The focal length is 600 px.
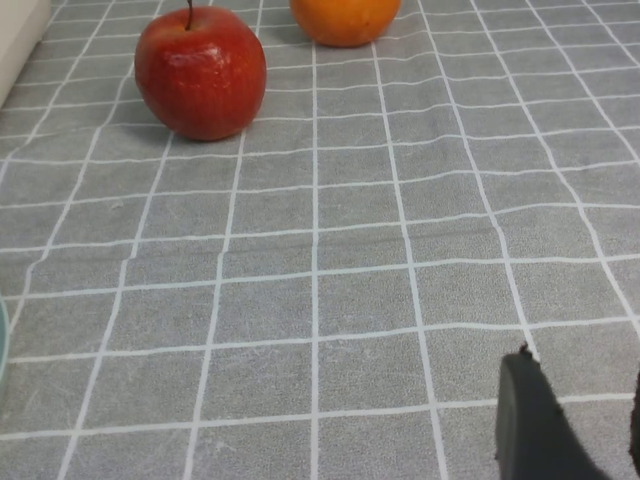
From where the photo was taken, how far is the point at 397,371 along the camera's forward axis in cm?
25.7

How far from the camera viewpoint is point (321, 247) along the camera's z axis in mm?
319

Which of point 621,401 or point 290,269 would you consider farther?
point 290,269

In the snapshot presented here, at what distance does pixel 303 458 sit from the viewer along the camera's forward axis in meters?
0.232

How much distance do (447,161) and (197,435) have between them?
21.8cm

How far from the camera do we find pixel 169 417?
252 mm

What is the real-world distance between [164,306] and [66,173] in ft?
0.473

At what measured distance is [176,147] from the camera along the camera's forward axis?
0.404 m

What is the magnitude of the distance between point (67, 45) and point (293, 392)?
41.6cm

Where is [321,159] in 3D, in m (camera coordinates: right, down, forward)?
(0.001, -0.050, 0.381)

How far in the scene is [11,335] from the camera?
293 millimetres

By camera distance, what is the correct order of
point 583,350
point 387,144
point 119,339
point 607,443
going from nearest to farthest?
1. point 607,443
2. point 583,350
3. point 119,339
4. point 387,144

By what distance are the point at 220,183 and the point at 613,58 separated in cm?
30.8

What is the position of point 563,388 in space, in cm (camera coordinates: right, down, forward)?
(10.0, 6.1, 24.5)

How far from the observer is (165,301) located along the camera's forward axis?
0.987ft

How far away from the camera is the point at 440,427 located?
0.236 m

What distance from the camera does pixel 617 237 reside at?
0.305 metres

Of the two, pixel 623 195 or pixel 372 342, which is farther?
pixel 623 195

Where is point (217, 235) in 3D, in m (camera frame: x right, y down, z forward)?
(-0.056, -0.003, 0.335)

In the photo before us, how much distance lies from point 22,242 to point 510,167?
28.1cm

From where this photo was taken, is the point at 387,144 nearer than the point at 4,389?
No

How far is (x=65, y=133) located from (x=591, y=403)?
1.205 ft

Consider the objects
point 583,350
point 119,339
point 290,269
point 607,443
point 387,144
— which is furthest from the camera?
point 387,144
